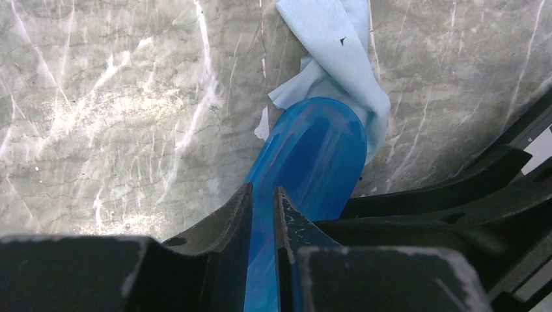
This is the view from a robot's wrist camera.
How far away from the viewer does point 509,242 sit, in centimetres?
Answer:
10.2 centimetres.
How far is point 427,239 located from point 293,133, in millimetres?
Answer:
81 millimetres.
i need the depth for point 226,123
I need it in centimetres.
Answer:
17.7 centimetres.
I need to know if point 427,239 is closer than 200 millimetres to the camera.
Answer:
Yes.
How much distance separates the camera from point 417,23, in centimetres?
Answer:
19.2 centimetres.
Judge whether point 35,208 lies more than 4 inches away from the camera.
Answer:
Yes.
